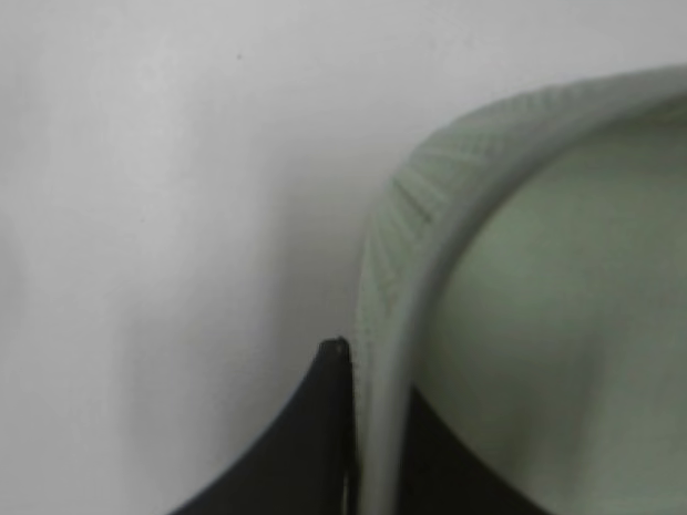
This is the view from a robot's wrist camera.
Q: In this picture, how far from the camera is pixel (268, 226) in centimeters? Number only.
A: 18.1
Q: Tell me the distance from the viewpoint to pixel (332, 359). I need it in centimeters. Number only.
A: 10.6
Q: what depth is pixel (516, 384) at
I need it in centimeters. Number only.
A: 17.7
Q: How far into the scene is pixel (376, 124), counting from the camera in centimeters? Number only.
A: 18.1
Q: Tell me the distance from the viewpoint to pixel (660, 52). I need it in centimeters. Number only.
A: 19.1
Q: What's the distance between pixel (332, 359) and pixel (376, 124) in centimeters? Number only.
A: 9.9
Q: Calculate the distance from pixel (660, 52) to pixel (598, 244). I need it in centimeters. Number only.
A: 7.8
